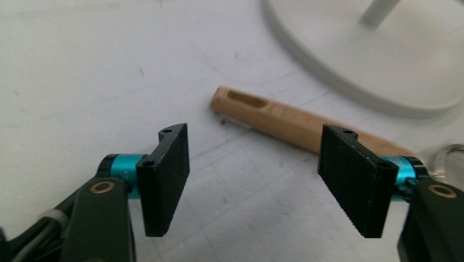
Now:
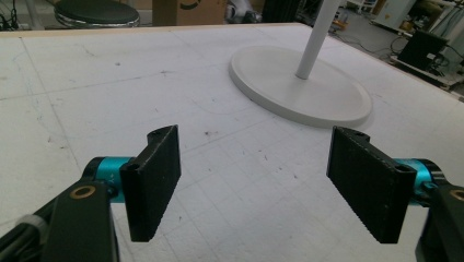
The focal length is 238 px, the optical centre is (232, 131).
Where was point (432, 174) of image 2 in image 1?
on the gripper
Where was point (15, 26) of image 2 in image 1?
out of view
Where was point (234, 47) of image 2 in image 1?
out of view
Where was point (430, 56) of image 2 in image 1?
out of view
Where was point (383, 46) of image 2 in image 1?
out of view
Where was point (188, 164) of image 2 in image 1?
[190, 187]
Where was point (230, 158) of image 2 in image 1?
[259, 175]
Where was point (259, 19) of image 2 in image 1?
out of view
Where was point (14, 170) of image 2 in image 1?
out of view
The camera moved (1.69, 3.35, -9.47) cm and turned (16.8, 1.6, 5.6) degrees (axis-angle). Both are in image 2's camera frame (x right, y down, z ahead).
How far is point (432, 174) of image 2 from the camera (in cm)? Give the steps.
Same point in image 1: it moves with the camera, so can't triangulate
Depth ≈ 7.4 cm
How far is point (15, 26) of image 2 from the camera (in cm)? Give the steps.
Same point in image 1: out of view, so can't triangulate
Depth ≈ 136.2 cm
